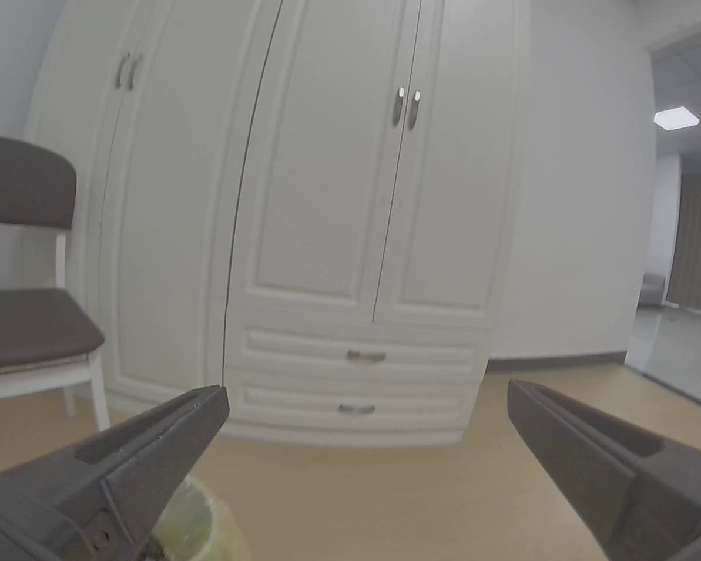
Operator: Estimate the camera's range to the spot at pixel (547,7). Use m. No need to be exact. Just the number.
Robot: 1.18
Operator: Give me the range from the camera to the spot at pixel (165,86). Use m. No need to be exact. Just the number.
Robot: 0.64
Operator: What depth does the camera see the spot at pixel (416,210) at, in m? No need to be exact. Just the number.
Robot: 0.80
